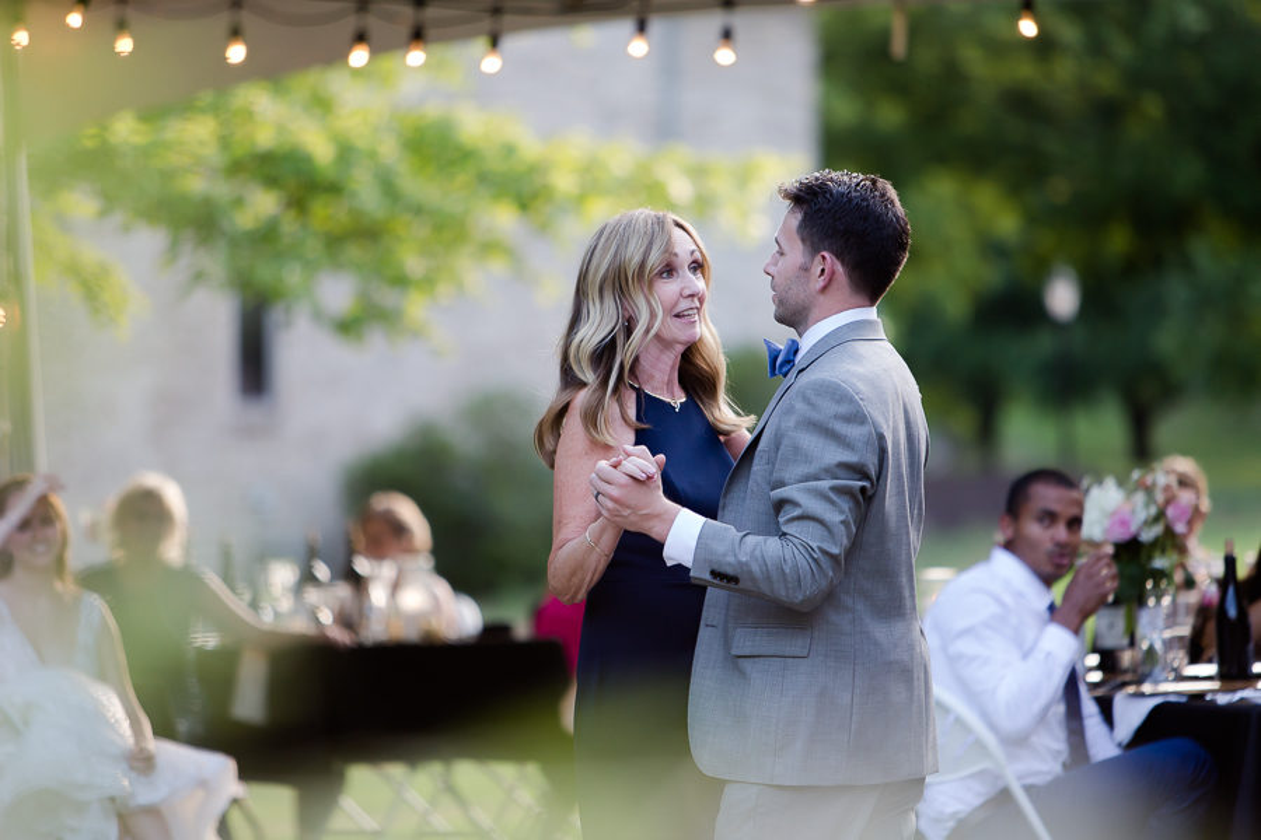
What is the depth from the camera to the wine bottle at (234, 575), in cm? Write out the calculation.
Opposite edges: (218, 544), (253, 601)
Real span parallel to the image plane ≈ 31.6 cm
Span in pixels = √((253 − 218)² + (601 − 544)²) = 67 px
Focal length ≈ 3110 px
Distance from the camera = focal length × real span / span in pixels = 3110 × 31.6 / 67 = 1466.8 cm
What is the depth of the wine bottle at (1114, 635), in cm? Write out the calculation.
Opposite edges: (1115, 602), (1114, 676)
Real span parallel to the image plane ≈ 25.4 cm
Span in pixels = √((1115 − 1114)² + (676 − 602)²) = 74 px
Distance from the camera = focal length × real span / span in pixels = 3110 × 25.4 / 74 = 1067.5 cm
